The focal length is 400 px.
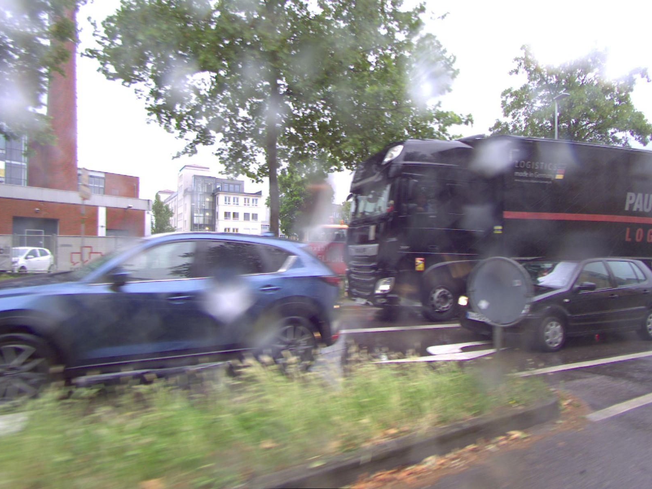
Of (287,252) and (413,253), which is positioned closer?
(287,252)

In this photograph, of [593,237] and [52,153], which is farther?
[52,153]

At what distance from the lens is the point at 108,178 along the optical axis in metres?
61.0

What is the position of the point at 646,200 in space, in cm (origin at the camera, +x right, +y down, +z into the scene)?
(820, -108, 1056)

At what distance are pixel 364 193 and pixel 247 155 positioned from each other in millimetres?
8399

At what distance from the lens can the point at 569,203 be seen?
9623 mm

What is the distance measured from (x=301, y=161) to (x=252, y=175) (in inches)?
93.2

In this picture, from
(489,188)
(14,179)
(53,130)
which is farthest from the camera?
(14,179)

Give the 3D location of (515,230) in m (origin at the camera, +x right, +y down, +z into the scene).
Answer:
(4.28, -0.31, 9.23)

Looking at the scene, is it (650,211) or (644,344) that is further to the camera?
(650,211)

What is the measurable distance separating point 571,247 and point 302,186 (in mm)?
29475

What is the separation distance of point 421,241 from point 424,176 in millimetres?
1462

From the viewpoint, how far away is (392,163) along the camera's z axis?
8.26 meters

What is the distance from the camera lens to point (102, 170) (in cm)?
6047

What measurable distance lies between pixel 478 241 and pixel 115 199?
1117 inches

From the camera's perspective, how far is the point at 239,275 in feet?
14.5

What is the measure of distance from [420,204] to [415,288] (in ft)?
5.76

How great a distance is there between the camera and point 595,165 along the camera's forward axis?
10032 millimetres

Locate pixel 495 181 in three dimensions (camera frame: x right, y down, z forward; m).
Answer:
(3.85, -1.38, 9.24)

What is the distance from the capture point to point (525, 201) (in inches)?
364

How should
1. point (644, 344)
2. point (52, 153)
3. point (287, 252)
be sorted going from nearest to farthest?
1. point (287, 252)
2. point (644, 344)
3. point (52, 153)

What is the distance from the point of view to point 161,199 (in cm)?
5782

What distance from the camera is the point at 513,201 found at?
9.20 m
